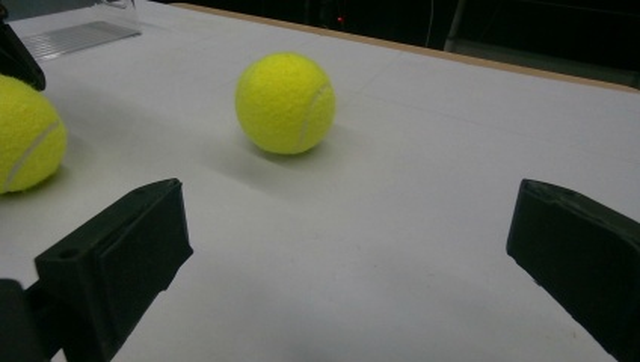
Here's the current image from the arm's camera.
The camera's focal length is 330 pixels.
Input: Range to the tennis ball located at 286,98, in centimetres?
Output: 19 centimetres
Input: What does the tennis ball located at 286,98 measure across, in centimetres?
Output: 6 centimetres
